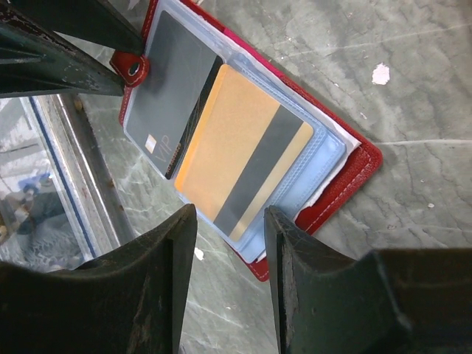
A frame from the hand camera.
[INFO] the card near column 248, row 140 camera range (millimeters): 147
[INFO] the card near column 248, row 140 lateral offset (millimeters; count right as positive): +6
